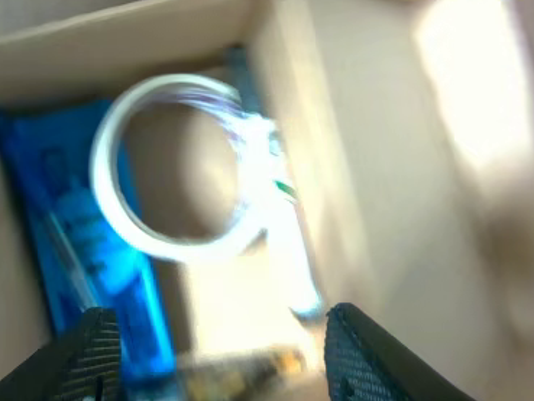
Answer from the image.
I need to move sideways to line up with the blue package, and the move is 92 mm left.
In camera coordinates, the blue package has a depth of 245 mm.
